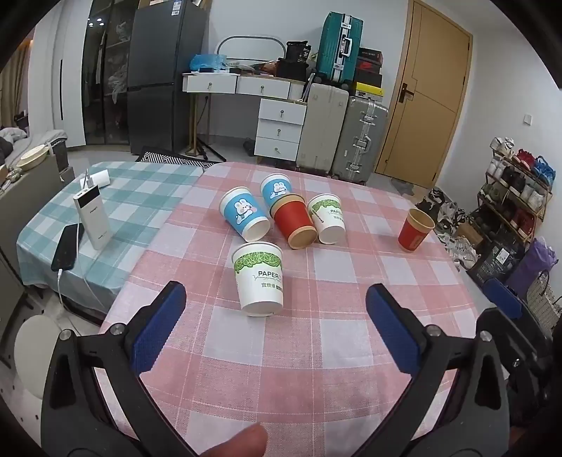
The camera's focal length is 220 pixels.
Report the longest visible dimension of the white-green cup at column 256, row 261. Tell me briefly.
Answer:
Approximately 101 mm.
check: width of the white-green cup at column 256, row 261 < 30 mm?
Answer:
No.
